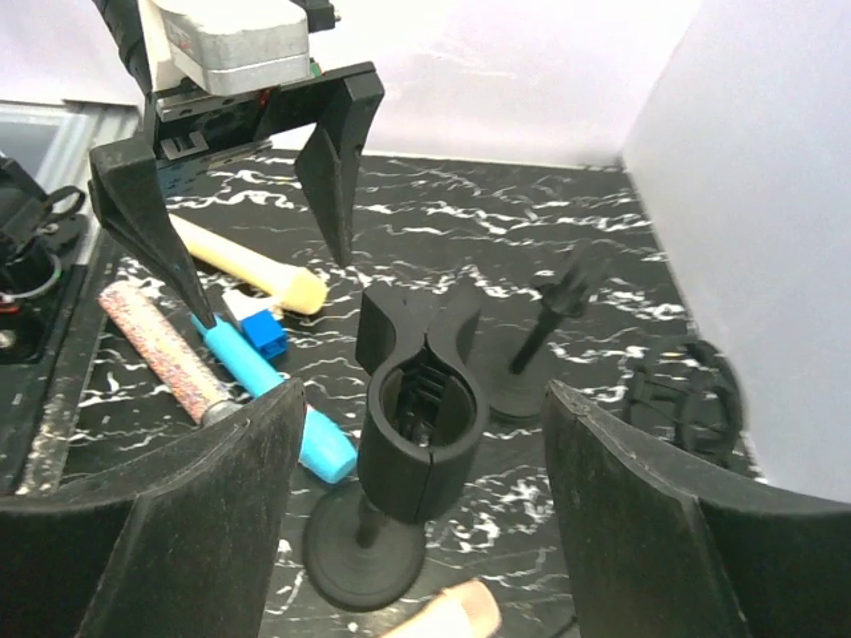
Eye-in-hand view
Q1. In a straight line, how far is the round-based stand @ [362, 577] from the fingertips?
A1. about 365 mm

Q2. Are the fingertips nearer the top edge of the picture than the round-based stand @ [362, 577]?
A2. yes

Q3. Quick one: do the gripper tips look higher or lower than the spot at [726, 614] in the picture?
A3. higher

